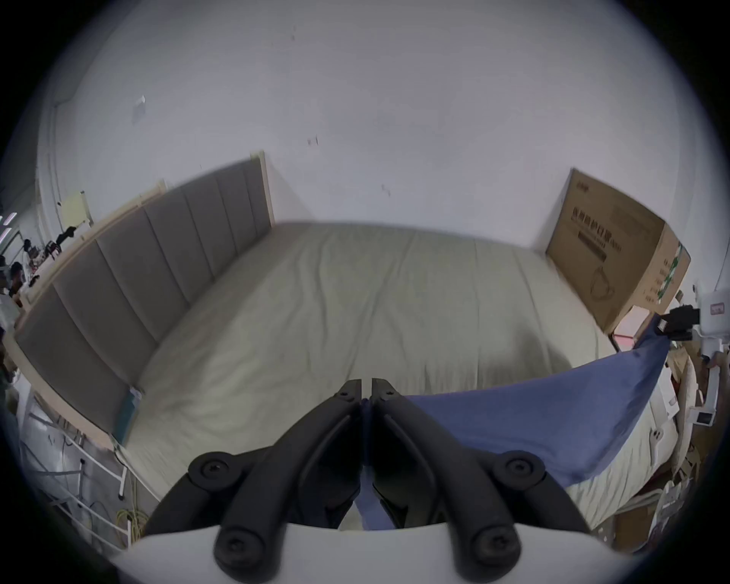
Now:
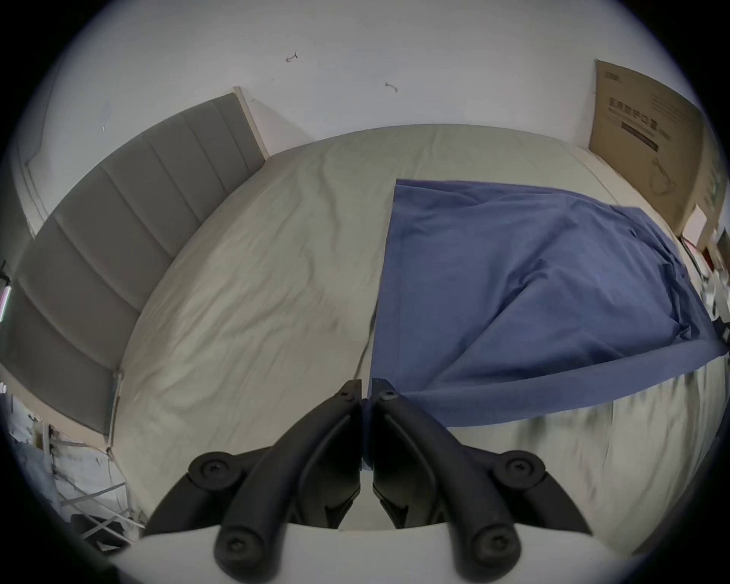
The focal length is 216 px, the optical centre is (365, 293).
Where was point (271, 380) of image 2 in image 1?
[282, 420]
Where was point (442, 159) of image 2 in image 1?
[406, 280]
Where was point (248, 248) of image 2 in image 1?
[262, 328]
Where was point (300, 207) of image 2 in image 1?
[301, 305]
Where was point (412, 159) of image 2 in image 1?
[385, 277]
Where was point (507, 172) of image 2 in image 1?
[450, 297]
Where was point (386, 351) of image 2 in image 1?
hidden
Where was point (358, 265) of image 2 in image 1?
[335, 364]
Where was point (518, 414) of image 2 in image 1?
hidden
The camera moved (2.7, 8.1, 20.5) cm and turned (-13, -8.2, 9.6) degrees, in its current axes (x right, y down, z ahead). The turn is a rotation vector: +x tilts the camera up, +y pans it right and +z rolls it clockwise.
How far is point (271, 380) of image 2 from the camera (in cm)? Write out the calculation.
Match in image 1: (282, 420)
Lens distortion: too large to triangulate
Depth ~ 18.7 cm
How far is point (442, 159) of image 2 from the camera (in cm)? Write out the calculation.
Match in image 1: (406, 280)
Lens distortion: too large to triangulate
Depth ~ 39.1 cm
